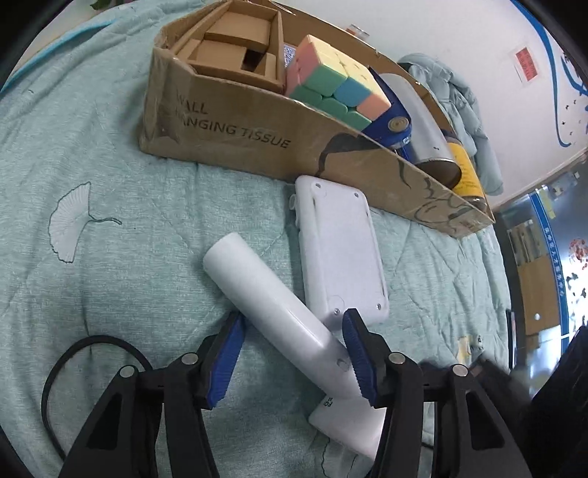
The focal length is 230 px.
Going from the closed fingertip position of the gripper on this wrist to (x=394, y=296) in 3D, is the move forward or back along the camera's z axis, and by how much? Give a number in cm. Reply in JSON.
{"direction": "forward", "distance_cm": 5.2}

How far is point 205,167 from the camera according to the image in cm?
13.8

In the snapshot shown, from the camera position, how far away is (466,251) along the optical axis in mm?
305

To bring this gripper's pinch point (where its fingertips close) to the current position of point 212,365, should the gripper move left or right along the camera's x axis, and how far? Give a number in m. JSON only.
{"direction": "left", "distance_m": 0.029}

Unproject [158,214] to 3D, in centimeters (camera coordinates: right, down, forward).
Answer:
(-8.0, -2.3, 11.4)

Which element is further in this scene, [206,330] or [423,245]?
[423,245]

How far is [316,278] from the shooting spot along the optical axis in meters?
0.132

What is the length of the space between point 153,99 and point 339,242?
0.490 feet

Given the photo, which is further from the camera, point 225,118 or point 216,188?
point 216,188

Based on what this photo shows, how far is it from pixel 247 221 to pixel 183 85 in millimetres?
92

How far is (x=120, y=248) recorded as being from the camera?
9.8 centimetres

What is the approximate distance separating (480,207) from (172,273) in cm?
33.0

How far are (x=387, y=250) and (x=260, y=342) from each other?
0.140 metres

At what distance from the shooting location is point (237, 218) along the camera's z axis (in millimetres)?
138

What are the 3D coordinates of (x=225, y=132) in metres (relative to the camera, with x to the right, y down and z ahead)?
(-0.040, -0.071, 0.114)

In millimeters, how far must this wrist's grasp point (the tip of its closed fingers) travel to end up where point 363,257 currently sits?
60

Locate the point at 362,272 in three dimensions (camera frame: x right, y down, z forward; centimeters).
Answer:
(4.5, 1.2, 14.4)

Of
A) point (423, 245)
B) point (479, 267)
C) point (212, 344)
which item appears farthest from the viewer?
point (479, 267)

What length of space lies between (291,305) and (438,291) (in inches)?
7.96

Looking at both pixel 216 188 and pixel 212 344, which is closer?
pixel 212 344

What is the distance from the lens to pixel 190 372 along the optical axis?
0.066m

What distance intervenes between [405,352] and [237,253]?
16.2 cm

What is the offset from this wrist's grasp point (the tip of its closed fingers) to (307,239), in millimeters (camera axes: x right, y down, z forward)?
(9, -44, 10)

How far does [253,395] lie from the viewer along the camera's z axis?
0.351 ft

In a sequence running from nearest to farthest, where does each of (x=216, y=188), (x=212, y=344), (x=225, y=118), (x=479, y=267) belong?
1. (x=212, y=344)
2. (x=225, y=118)
3. (x=216, y=188)
4. (x=479, y=267)

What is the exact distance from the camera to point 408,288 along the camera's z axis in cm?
19.4

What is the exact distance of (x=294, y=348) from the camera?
0.349 ft
